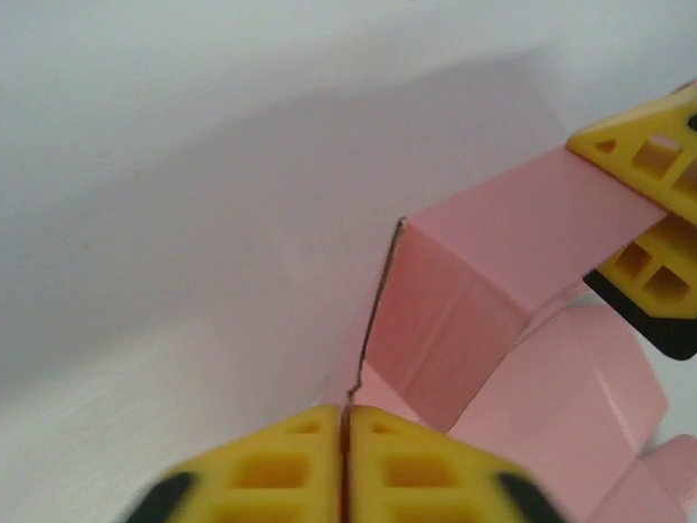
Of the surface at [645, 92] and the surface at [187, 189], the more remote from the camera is the surface at [645, 92].
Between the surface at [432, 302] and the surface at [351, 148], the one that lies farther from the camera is the surface at [351, 148].
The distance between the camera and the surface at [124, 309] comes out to 6.1 inches.
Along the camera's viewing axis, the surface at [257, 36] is 7.9 inches out.
